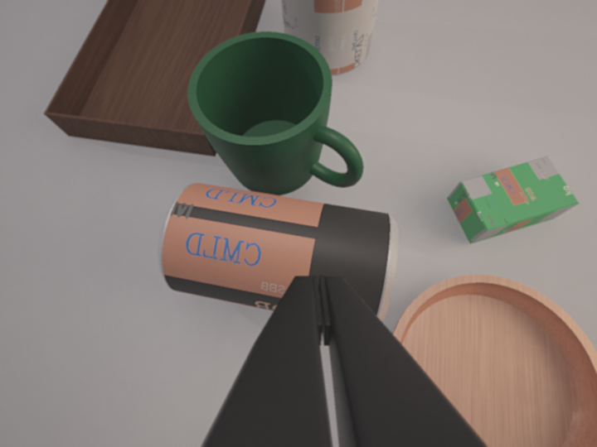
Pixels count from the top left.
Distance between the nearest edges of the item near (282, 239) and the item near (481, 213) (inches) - 2 in
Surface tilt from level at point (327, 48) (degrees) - 90°
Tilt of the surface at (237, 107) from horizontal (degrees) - 84°
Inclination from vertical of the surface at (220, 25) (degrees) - 90°
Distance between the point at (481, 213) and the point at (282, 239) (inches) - 5 in
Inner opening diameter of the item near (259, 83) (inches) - 3 in
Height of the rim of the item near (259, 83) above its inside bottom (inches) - 3 in
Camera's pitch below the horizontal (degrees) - 68°
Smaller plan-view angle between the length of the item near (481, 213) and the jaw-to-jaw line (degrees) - 17°
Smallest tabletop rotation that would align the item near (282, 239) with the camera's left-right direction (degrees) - 11°
